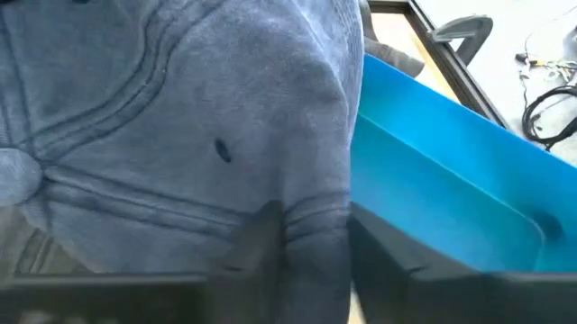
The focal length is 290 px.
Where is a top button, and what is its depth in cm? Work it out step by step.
Pixel: (21, 170)
Edge pixels: (21, 151), (21, 202)
Span in the image = 202 - 151 = 51 px
Actual span: about 2.0 cm
Depth = focal length * actual span / span in the image = 290 * 2.0 / 51 = 11.4 cm
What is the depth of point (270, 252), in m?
0.075
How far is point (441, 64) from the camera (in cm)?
39.8
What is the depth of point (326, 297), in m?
0.095
